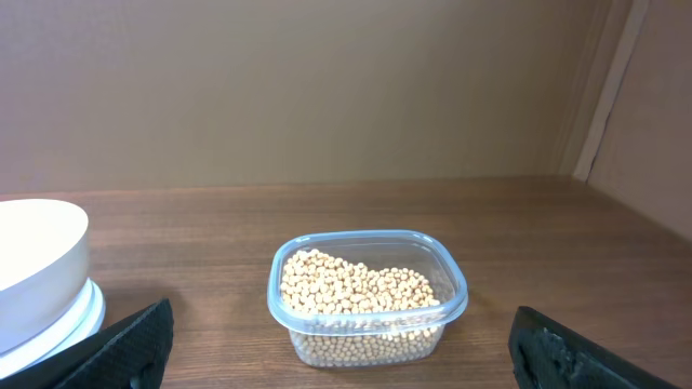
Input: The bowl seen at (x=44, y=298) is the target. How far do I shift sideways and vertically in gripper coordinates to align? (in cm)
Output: Left by 22.1 cm / down by 10.7 cm.
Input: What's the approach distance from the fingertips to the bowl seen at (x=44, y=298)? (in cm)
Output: Approx. 12.8 cm.
